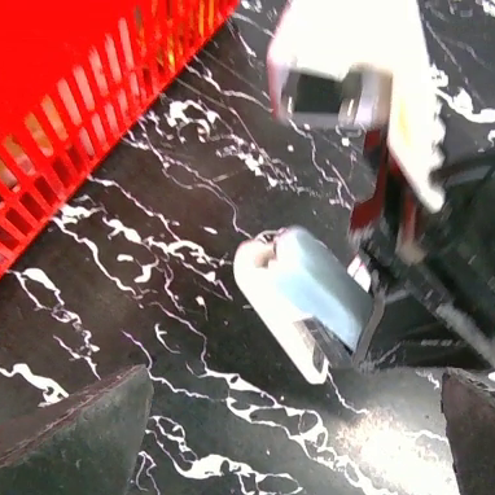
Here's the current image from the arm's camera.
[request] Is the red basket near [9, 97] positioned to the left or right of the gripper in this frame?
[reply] Left.
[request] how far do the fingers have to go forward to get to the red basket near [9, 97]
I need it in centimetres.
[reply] Approx. 18cm.
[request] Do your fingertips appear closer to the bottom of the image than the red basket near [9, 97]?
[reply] Yes.
